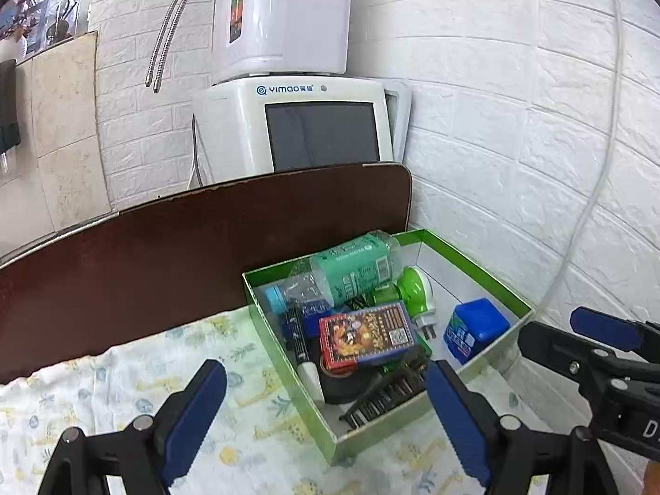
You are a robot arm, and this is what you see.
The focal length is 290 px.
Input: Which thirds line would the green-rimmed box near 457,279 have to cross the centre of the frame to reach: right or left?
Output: left
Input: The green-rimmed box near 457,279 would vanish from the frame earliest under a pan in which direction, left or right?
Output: left
